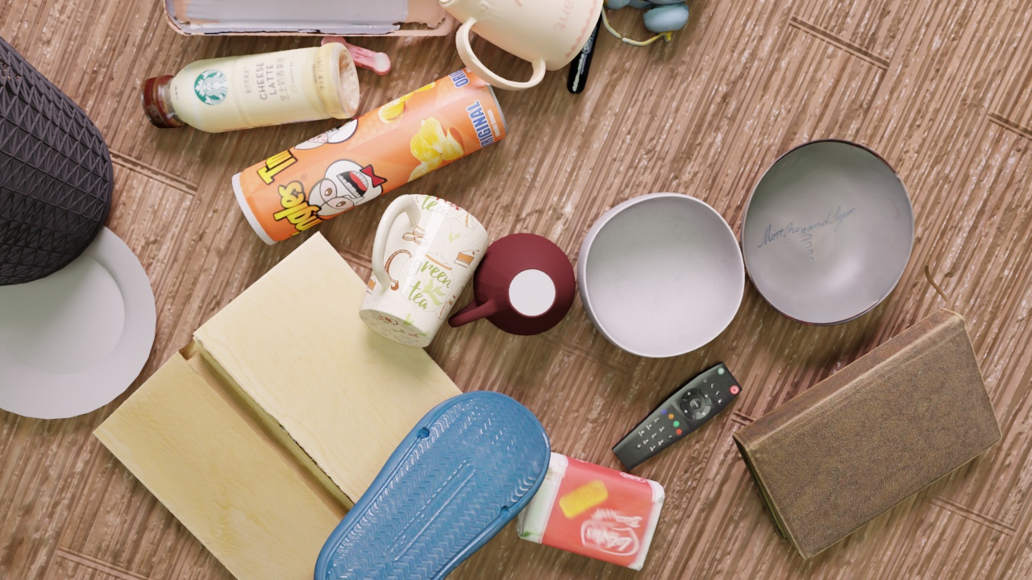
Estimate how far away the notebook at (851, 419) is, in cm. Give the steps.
Edge pixels: (763, 501), (980, 370)
Physical size ≈ 21.6 cm
Size in pixels = √((980 - 763)² + (501 - 370)²) = 253 px
Focal length ≈ 740 px
Depth = focal length × physical size / size in pixels = 740 × 21.6 / 253 = 63.2 cm
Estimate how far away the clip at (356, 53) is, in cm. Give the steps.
Edge pixels: (321, 41), (390, 67)
Physical size ≈ 6.1 cm
Size in pixels = √((390 - 321)² + (67 - 41)²) = 74 px
Depth = focal length × physical size / size in pixels = 740 × 6.1 / 74 = 61.0 cm
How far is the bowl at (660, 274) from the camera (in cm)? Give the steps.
Edge pixels: (577, 274), (744, 274)
Physical size ≈ 13.9 cm
Size in pixels = 744 - 577 = 167 px
Depth = focal length × physical size / size in pixels = 740 × 13.9 / 167 = 61.6 cm
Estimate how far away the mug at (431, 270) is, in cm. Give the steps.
Edge pixels: (450, 202), (382, 336)
Physical size ≈ 11.3 cm
Size in pixels = √((450 - 382)² + (336 - 202)²) = 150 px
Depth = focal length × physical size / size in pixels = 740 × 11.3 / 150 = 55.7 cm
